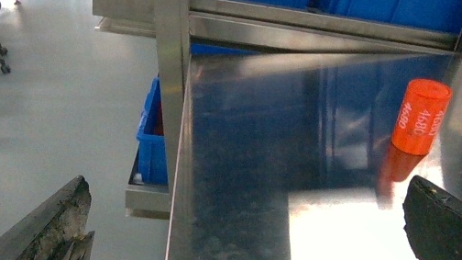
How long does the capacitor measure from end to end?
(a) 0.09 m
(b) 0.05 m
(a) 0.09 m
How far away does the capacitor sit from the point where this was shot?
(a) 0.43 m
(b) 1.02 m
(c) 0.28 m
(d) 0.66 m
(a) 0.43 m
